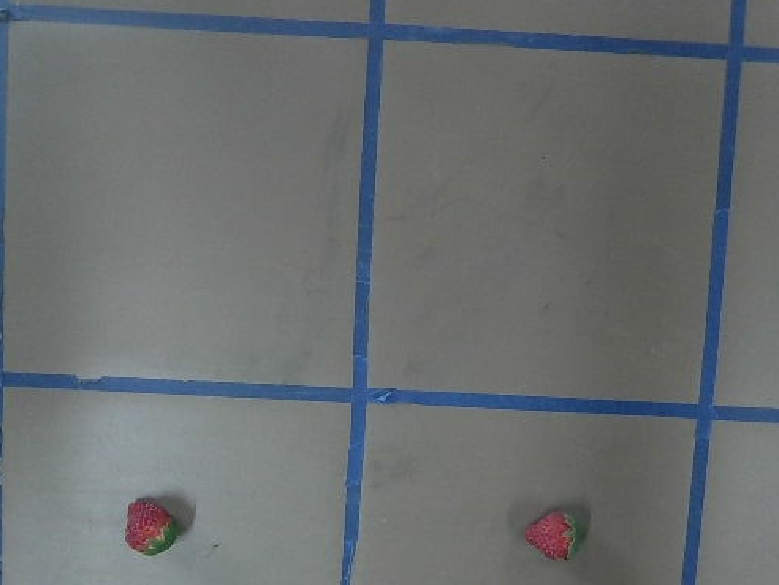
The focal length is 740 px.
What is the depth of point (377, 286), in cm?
49.2
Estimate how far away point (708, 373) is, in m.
0.50
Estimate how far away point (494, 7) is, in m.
0.48
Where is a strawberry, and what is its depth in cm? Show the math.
Location: (151, 531)
Edges: (128, 509), (166, 547)
Size in pixels = √((166 - 128)² + (547 - 509)²) = 54 px
Actual size ≈ 3.7 cm
Depth = focal length · actual size / size in pixels = 740 · 3.7 / 54 = 50.7 cm
